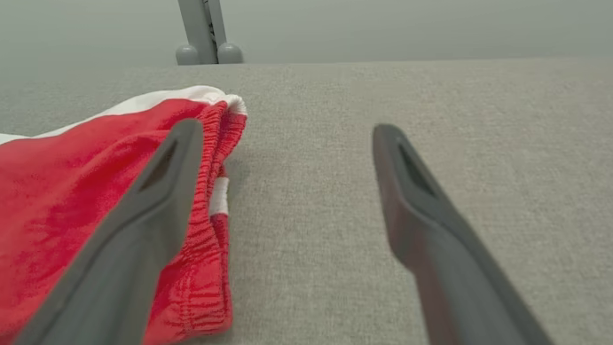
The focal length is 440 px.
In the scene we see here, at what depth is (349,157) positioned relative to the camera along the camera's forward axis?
0.28 metres

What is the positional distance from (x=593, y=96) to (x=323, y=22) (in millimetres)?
394

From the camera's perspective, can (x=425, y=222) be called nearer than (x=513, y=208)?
Yes

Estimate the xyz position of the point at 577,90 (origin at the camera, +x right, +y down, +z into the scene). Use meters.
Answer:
(0.209, -0.064, 0.332)

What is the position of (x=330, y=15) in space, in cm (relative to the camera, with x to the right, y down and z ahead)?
(3.5, -23.3, 61.7)

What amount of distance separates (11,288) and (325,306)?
144 mm

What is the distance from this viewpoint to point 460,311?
2.72 inches

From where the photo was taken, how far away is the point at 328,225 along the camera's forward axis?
238mm

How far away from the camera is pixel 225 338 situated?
0.653ft

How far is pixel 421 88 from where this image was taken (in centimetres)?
34.1

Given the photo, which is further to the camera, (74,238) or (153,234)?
(74,238)

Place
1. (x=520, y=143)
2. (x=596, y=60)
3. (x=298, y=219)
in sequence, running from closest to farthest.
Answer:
(x=298, y=219) < (x=520, y=143) < (x=596, y=60)

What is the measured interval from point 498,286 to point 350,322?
14.0cm

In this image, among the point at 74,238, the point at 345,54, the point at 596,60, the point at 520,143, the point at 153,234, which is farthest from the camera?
the point at 345,54

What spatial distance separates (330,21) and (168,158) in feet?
1.91

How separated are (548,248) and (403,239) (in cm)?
17.4

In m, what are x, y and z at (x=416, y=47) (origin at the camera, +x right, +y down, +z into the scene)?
(0.167, -0.191, 0.645)

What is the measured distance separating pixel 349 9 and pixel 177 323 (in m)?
0.54

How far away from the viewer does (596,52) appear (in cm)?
62.5

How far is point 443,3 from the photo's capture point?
59.1 centimetres

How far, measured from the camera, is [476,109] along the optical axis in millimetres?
313

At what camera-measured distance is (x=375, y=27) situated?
24.66 inches

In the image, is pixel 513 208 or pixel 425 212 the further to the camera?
pixel 513 208
